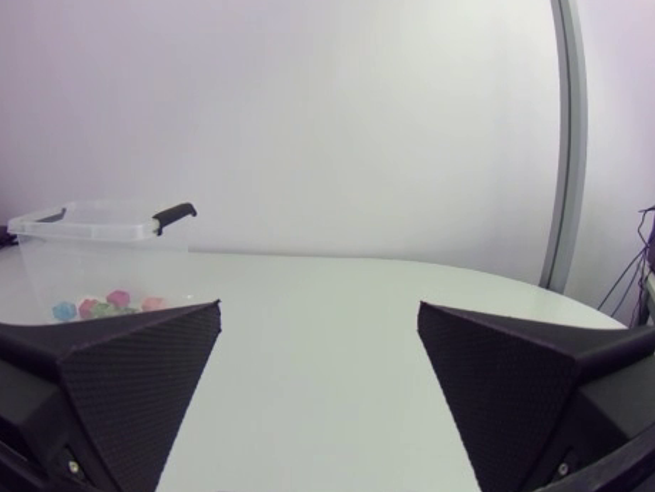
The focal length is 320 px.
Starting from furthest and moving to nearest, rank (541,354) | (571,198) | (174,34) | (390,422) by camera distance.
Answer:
(174,34)
(571,198)
(390,422)
(541,354)

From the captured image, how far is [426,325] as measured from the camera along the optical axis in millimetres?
102

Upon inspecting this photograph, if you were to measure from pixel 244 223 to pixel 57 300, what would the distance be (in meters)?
0.505

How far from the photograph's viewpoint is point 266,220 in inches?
31.38

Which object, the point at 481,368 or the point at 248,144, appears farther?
the point at 248,144

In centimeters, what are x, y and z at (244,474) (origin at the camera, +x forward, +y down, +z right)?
(22.6, 20.1, -7.1)

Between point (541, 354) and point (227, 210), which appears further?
point (227, 210)

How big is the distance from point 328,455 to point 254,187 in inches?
25.27

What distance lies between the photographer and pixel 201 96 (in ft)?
2.274

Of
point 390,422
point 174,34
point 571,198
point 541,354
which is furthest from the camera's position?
point 174,34

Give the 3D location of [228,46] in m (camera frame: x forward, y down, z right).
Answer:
(0.657, -0.485, -0.242)

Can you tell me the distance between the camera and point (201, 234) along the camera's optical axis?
80.2cm

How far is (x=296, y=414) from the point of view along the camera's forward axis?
0.309 meters

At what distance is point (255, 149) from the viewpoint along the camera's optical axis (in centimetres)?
74.2

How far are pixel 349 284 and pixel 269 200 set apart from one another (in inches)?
11.67

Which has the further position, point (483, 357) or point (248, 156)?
point (248, 156)

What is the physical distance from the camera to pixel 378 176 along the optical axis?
77.5 cm

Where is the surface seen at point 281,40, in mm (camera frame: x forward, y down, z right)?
(661, -491, -111)

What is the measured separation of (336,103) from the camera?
0.717m

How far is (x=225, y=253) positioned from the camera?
2.621ft

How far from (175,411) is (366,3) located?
867 mm

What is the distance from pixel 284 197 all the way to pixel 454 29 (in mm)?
637

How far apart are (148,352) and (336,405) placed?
0.305m
